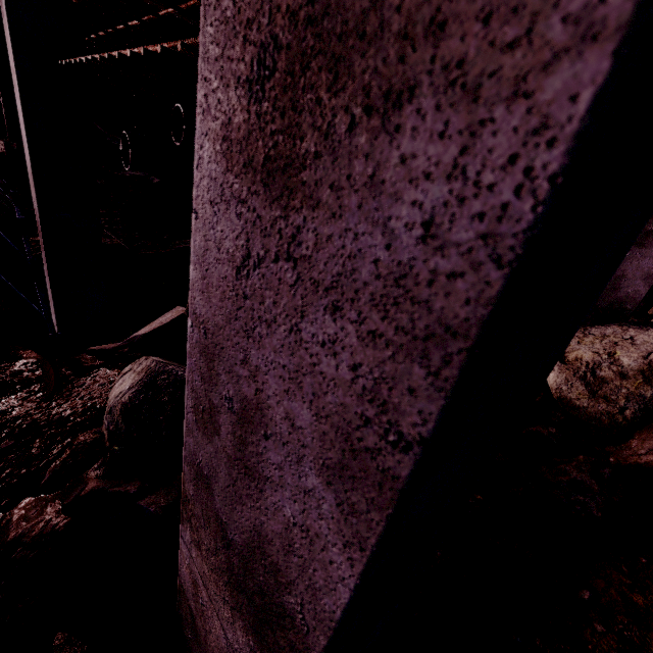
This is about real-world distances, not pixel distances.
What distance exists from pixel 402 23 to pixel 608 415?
3485mm

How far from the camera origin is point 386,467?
1.22ft

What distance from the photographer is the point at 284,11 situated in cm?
38

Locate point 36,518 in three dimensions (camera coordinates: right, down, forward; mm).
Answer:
(-1413, 936, 1589)

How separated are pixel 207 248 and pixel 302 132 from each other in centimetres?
32

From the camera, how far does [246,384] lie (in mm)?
596

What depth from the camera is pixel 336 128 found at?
35 cm

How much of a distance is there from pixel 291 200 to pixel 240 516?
0.66 meters

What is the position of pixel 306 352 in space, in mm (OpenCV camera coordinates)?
(-27, 36, 450)

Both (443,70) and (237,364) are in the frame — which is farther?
(237,364)

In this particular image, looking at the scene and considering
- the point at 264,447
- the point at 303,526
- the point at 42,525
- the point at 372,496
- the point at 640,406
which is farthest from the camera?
the point at 640,406

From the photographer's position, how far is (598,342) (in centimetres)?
296

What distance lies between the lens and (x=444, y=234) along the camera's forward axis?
0.28m

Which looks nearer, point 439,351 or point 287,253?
point 439,351

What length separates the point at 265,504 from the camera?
61 centimetres

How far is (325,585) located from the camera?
0.50 metres

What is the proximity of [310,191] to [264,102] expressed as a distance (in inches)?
6.1

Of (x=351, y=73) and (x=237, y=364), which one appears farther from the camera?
(x=237, y=364)

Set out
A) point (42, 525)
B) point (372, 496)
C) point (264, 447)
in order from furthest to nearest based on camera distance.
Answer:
point (42, 525)
point (264, 447)
point (372, 496)

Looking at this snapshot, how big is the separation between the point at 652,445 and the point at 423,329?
329cm

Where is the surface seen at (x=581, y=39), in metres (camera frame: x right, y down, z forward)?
(0.16, -0.18, 0.20)

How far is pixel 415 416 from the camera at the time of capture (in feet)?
1.09

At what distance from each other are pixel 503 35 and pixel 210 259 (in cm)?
53
